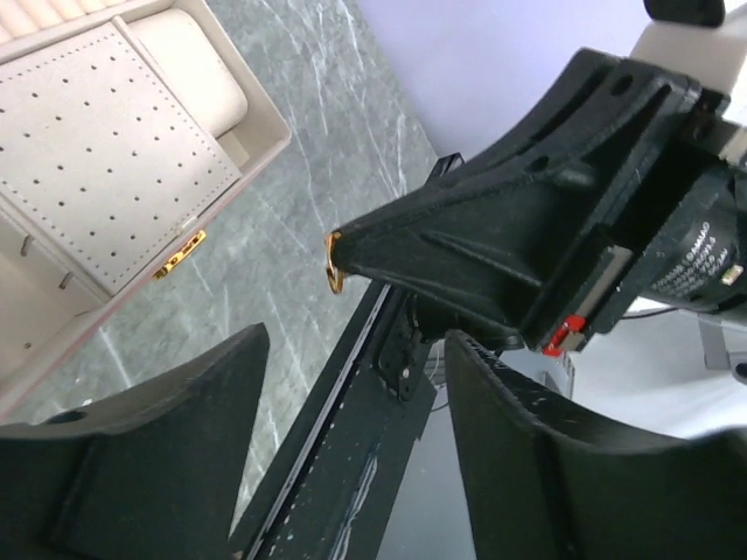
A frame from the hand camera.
The pale cushion roll located at (x=195, y=72) is positioned to the gripper's left.
The forward offset of the pale cushion roll located at (x=195, y=72) from the gripper's fingertips along the gripper's pointing direction is 17.4 centimeters.
